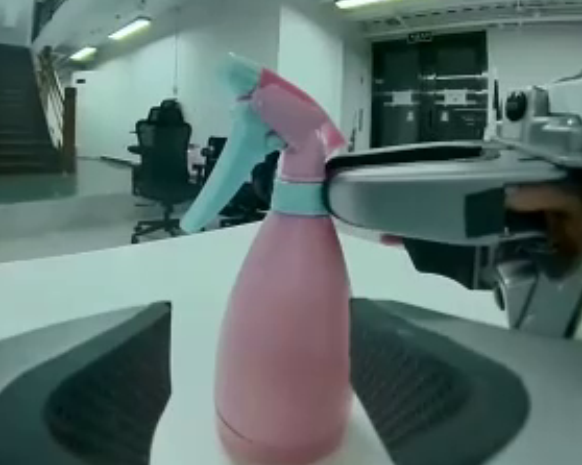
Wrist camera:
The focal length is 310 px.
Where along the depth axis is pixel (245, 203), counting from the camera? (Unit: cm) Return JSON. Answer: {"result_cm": 223.8}
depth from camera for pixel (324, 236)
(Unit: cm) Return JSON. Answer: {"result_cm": 13.5}
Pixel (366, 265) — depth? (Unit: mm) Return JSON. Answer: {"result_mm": 537}
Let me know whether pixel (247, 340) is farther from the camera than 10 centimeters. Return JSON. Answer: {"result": true}
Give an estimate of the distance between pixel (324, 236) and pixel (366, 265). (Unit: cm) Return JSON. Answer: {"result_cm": 42.0}
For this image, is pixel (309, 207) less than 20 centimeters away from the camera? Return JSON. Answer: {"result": true}
